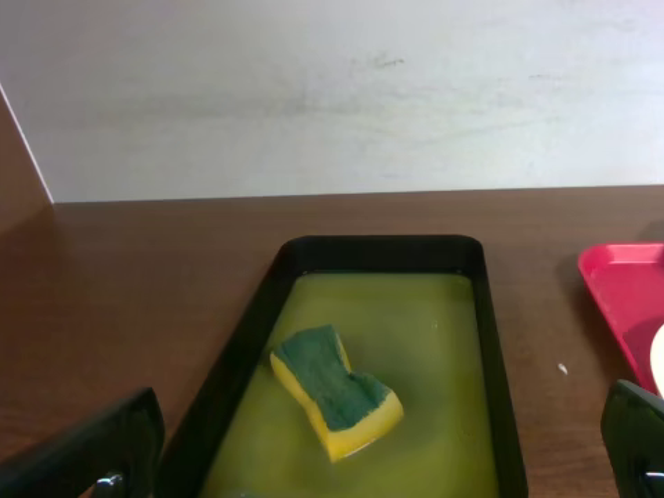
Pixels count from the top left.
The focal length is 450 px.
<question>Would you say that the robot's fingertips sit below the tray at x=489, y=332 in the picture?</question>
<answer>yes</answer>
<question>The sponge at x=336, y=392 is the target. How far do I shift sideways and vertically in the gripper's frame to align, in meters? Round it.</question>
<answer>left: 0.03 meters / down: 0.14 meters</answer>
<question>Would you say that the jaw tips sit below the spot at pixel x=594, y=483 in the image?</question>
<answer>no</answer>
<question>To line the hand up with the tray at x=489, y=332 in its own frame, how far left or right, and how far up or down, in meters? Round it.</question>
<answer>right: 0.08 meters / down: 0.14 meters</answer>
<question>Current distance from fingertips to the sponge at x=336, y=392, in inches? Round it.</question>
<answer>~8 inches</answer>
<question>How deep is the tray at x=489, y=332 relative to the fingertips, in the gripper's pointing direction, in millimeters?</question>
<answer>~211 millimeters</answer>
